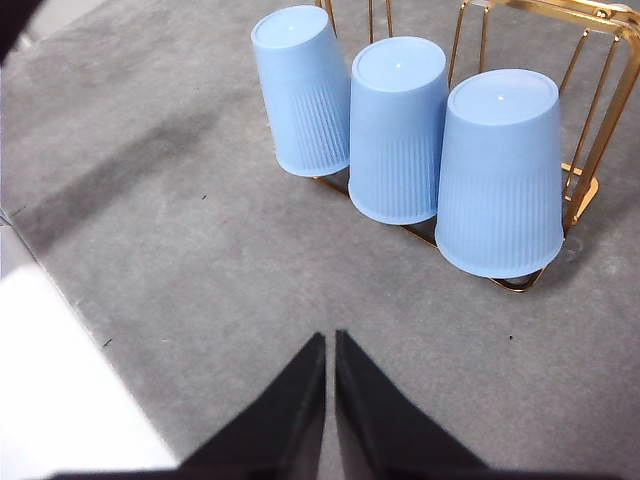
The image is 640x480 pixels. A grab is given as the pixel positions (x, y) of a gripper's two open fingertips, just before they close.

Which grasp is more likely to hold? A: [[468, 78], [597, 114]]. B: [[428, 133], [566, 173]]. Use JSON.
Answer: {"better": "B", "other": "slips"}

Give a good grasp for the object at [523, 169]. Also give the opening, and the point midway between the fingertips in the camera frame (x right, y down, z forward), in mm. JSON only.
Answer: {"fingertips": [[430, 174], [568, 116]], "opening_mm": 87, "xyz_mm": [99, -54, 260]}

